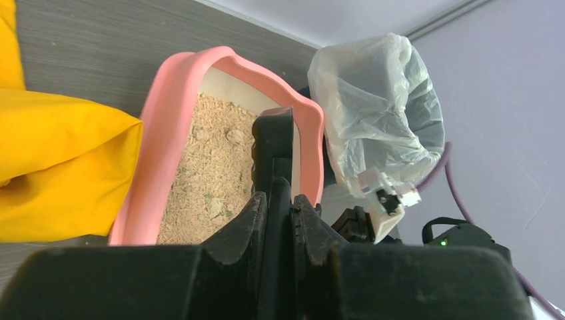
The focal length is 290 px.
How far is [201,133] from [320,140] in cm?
19.2

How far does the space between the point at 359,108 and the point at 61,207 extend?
15.42 inches

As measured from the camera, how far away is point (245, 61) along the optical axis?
1.291 feet

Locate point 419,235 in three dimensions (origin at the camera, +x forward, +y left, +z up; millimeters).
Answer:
(876, -419, -226)

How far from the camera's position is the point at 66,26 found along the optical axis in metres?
0.383

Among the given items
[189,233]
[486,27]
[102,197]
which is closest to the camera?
[102,197]

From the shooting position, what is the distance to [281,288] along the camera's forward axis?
9.0cm

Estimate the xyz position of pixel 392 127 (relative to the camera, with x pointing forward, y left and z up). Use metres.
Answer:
(0.435, -0.166, 0.052)

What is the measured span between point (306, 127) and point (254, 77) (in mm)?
131

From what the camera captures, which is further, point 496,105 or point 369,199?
point 496,105

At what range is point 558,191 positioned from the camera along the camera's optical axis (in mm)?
662

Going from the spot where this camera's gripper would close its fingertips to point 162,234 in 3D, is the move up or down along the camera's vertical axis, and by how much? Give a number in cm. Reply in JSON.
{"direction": "down", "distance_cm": 8.3}

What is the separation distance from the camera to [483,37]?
751mm

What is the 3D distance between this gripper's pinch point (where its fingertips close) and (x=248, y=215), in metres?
0.045

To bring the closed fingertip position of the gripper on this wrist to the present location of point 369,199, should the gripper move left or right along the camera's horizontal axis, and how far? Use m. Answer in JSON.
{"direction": "right", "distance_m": 0.094}

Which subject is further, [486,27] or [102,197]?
[486,27]

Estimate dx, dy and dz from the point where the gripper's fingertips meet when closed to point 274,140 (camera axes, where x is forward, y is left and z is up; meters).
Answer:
(0.028, 0.003, 0.031)

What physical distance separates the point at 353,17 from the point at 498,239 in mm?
693

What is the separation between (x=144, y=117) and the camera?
0.344 meters

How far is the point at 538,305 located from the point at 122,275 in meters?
0.455

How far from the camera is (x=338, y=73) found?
1.637 feet

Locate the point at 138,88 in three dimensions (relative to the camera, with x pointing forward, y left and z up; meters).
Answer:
(0.431, 0.217, 0.111)

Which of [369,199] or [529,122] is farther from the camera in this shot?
[529,122]

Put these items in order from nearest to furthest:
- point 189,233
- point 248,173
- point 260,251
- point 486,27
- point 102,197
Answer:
1. point 260,251
2. point 102,197
3. point 189,233
4. point 248,173
5. point 486,27

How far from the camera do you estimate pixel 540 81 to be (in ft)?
2.223

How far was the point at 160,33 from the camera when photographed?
1.570ft

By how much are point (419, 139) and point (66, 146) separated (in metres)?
0.561
